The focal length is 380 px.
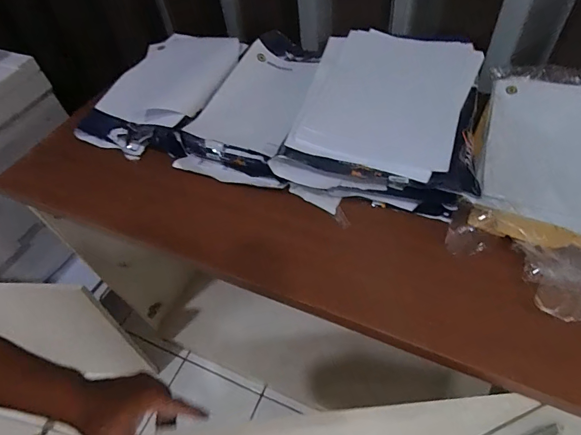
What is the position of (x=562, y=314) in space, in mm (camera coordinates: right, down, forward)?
(323, 115, 443)

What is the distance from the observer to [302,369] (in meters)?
1.216

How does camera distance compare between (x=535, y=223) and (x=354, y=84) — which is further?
(x=354, y=84)

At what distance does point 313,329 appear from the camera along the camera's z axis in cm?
122.4

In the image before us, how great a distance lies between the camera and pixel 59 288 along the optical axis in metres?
0.936

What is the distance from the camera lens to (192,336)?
4.492 ft

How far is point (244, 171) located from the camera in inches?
25.72

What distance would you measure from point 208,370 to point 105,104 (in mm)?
943

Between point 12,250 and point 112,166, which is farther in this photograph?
point 12,250

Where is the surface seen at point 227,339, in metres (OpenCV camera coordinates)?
(-0.218, 0.422, 1.334)

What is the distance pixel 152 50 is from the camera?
0.878 m

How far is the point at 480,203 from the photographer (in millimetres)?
542

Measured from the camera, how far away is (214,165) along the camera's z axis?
0.681 m

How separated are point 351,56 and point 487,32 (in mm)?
288

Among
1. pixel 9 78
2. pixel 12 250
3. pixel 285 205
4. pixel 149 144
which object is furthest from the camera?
pixel 12 250

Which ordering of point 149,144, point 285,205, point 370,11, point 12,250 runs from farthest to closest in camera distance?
point 12,250 → point 370,11 → point 149,144 → point 285,205

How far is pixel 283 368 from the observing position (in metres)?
1.239

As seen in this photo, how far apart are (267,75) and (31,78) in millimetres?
765

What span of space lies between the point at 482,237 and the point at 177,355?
1164mm

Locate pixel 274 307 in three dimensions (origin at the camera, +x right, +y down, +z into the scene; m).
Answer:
(-0.054, 0.304, 1.288)

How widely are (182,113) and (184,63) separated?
0.558ft

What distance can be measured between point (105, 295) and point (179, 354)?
0.337 meters

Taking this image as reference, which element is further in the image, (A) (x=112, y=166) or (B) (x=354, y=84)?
(A) (x=112, y=166)
